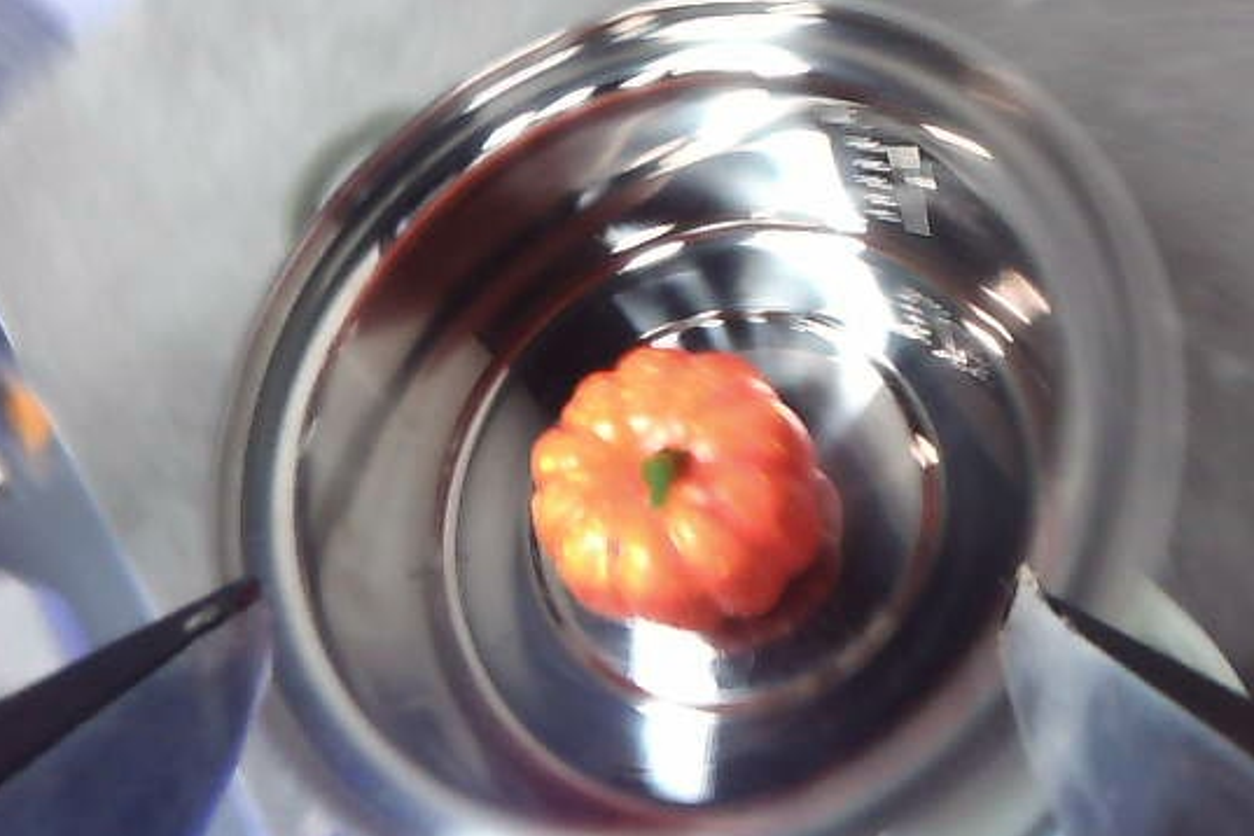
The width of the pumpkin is 3.3 inches.
